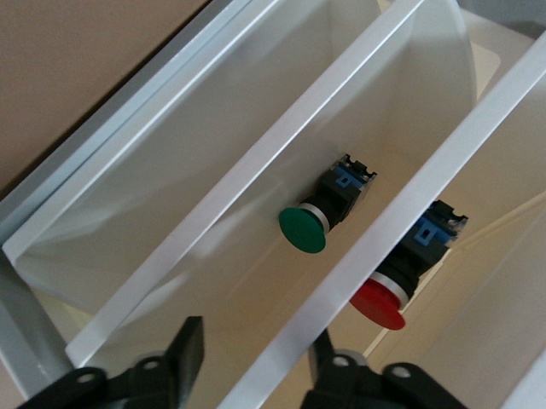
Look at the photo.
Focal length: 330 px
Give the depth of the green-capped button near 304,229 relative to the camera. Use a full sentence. The distance between the lens and the green-capped button near 304,229 is 22.2cm.
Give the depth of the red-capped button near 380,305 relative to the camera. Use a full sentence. The distance between the lens and the red-capped button near 380,305 is 19.0cm.
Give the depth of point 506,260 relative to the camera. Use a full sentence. The distance between the lens and point 506,260 is 23.3cm.
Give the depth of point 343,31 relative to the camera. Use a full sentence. The distance between the lens and point 343,31 is 23.3cm.
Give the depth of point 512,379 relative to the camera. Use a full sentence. The distance between the lens and point 512,379 is 15.6cm.
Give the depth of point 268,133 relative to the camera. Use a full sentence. The distance between the lens and point 268,133 is 15.5cm.
